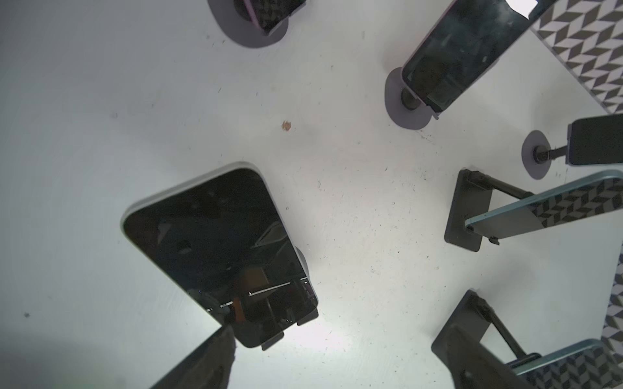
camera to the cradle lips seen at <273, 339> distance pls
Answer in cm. Its depth is about 19.2 cm.
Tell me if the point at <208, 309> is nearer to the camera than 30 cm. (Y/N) Y
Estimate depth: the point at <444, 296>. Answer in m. The camera is 0.349 m from the point at <444, 296>.
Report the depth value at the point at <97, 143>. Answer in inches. It's roughly 8.4 in from the lens.
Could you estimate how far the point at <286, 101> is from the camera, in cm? Looks like 27.3 cm.
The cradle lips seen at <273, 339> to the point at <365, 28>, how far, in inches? Around 15.1 in.
